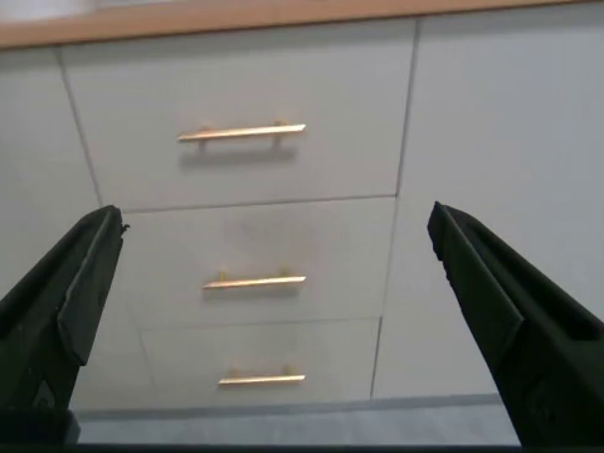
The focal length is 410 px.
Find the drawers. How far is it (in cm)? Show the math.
Pixel: (238, 176)
Opposite edges: (85, 129), (402, 107)
Apparent size = √((402 - 85)² + (129 - 107)²) = 318 px
Real size ≈ 41.6 cm
Distance = focal length · real size / apparent size = 410 · 41.6 / 318 = 53.6 cm
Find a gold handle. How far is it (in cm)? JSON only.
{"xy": [239, 132], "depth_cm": 53.1}
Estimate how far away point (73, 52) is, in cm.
48.2
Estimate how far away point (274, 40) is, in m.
0.485
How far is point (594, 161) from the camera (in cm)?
59.2
